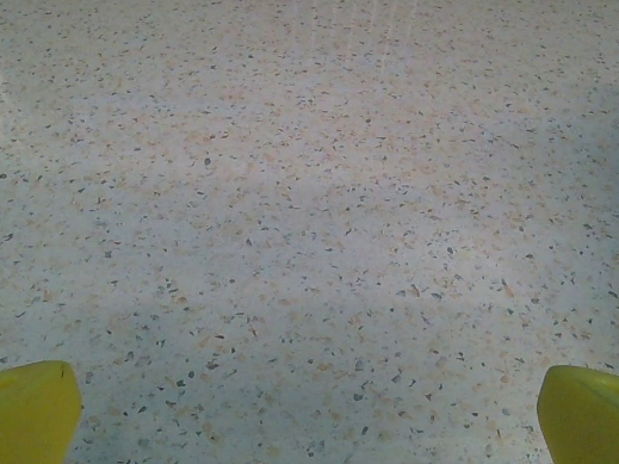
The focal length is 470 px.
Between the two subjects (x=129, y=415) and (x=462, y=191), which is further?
(x=462, y=191)

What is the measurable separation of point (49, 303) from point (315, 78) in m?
0.199

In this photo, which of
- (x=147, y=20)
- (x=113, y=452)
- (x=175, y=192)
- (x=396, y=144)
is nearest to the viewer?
(x=113, y=452)

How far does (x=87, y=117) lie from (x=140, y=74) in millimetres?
49

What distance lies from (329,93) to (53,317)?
19.2 cm

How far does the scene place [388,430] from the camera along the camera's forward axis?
15.8 cm

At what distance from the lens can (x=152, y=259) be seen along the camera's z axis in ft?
0.641

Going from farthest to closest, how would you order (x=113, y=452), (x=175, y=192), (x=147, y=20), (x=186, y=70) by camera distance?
1. (x=147, y=20)
2. (x=186, y=70)
3. (x=175, y=192)
4. (x=113, y=452)

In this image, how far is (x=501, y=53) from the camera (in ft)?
1.073

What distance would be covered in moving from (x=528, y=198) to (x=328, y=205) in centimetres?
10.2

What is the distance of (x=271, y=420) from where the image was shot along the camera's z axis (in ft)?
0.516

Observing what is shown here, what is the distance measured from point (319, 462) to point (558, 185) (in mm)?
184

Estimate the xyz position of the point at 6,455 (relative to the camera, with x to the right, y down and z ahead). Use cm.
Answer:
(-4.9, 3.6, 7.4)

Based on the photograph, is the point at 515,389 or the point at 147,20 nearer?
the point at 515,389

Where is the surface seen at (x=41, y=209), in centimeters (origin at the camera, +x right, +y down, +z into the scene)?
(-12.3, -1.0, 20.8)

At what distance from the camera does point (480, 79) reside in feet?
0.991

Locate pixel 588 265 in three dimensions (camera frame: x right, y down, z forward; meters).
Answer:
(0.125, 0.015, 0.208)

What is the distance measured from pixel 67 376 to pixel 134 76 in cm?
23.4

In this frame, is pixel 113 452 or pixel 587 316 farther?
pixel 587 316

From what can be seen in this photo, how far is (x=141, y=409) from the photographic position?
156mm

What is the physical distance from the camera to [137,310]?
18.0 centimetres

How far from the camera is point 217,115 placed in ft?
0.856

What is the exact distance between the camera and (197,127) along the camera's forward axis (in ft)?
0.829
